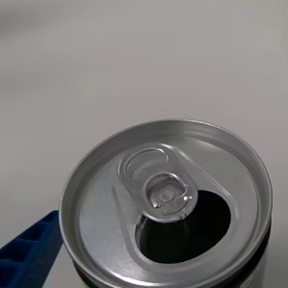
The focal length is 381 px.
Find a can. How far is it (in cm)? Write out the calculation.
Position in the image: (170, 252)
Edge pixels: (68, 251), (262, 277)
Apparent size = √((262 - 68)² + (277 - 251)²) = 196 px
Actual size ≈ 4.8 cm
Distance from the camera = focal length × actual size / apparent size = 381 × 4.8 / 196 = 9.3 cm
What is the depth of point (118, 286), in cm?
7.8
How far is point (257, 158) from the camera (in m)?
0.100
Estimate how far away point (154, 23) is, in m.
0.388
